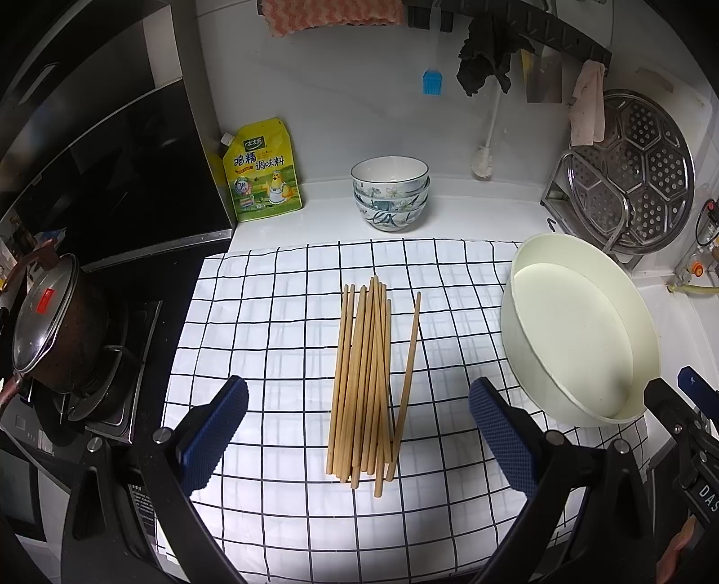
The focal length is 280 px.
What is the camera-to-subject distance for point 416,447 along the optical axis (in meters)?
0.25

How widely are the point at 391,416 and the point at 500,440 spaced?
21.2 cm

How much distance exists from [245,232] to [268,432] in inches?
13.67

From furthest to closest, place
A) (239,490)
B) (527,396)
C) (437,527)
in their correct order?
(527,396) → (239,490) → (437,527)

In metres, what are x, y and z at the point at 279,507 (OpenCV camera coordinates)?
(-0.081, 0.209, 0.213)

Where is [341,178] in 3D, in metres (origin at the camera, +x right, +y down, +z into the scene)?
(-0.032, -0.231, 0.479)

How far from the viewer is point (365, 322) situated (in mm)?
341

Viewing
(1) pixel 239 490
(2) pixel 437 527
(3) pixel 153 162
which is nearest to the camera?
(2) pixel 437 527

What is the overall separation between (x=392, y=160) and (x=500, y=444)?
17.41 inches

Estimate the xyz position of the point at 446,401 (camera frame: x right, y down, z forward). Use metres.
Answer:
(0.098, 0.112, 0.282)

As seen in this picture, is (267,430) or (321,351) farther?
(321,351)

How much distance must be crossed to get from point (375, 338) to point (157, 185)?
0.44 metres

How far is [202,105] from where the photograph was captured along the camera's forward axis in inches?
11.45

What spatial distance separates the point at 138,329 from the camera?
335 millimetres

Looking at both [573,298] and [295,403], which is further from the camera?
[573,298]

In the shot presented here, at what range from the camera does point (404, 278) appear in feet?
1.25

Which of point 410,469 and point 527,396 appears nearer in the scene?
point 410,469

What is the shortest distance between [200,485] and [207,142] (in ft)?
1.47

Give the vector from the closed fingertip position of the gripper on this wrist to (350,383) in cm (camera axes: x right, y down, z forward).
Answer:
(-0.9, 5.5, 16.3)

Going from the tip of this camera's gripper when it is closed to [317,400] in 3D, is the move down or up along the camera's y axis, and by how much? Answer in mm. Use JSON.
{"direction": "down", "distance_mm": 75}

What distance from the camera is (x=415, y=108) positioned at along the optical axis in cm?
37.4

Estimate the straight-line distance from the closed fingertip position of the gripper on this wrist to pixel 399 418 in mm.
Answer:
172

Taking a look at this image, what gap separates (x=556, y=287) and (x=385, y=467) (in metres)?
0.35

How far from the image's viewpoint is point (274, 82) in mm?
317

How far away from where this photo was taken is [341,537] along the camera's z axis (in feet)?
0.65

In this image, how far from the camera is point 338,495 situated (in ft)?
0.74

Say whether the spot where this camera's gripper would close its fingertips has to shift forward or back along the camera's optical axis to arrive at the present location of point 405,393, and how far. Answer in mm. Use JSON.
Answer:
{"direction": "forward", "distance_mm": 158}
